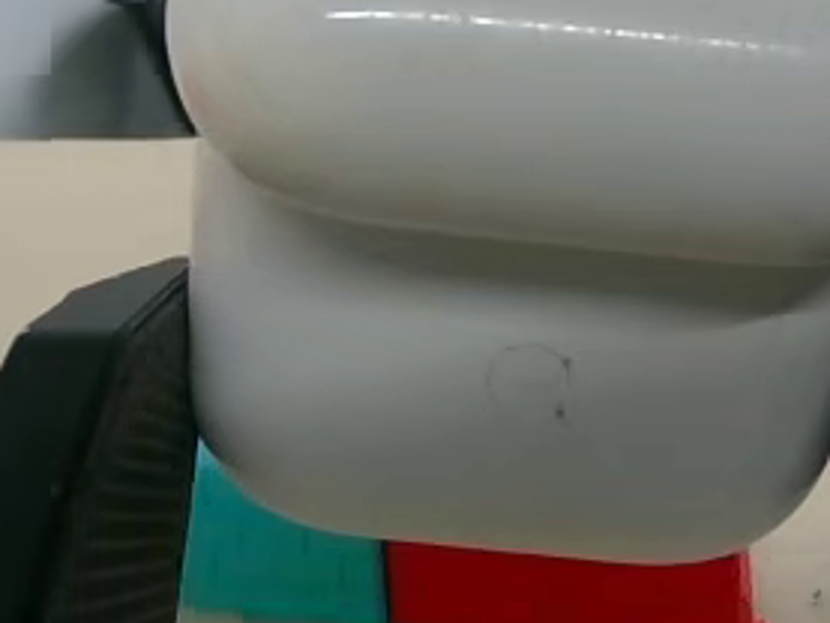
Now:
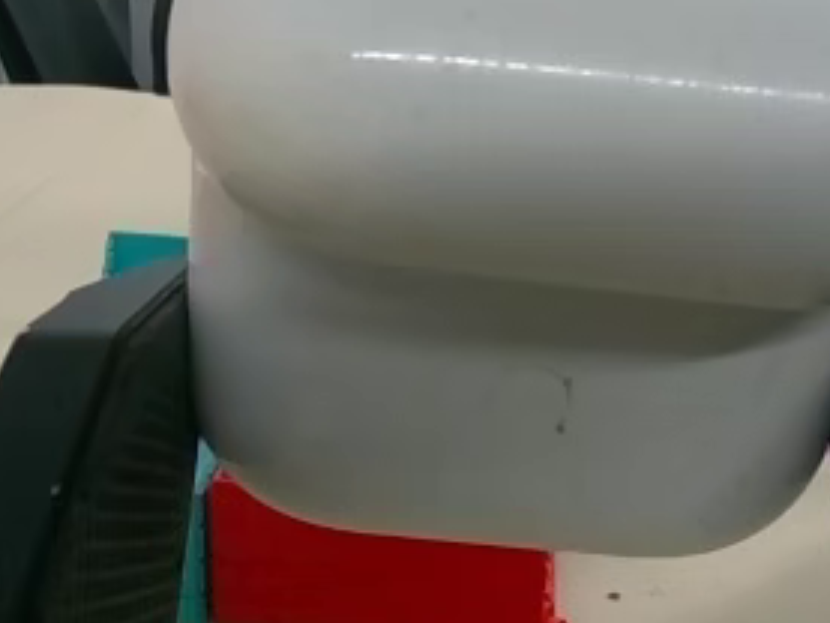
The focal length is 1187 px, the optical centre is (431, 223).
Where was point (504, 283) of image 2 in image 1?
moved
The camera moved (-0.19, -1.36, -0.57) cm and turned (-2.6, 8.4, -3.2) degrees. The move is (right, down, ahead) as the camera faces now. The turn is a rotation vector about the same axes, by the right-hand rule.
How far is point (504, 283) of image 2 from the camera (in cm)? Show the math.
Same point in image 1: it moved, so can't triangulate
Depth by eye ~ 8.2 cm
